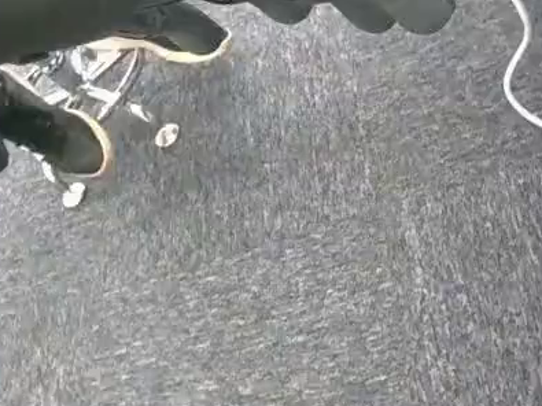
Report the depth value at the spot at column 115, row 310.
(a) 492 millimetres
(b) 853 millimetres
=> (b)
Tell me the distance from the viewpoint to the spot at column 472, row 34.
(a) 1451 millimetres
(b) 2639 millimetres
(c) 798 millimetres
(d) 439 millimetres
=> (c)
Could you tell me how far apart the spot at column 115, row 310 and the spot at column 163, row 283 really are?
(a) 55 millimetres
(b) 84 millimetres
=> (b)
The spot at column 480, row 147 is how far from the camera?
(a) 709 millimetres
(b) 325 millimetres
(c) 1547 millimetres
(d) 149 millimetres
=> (a)
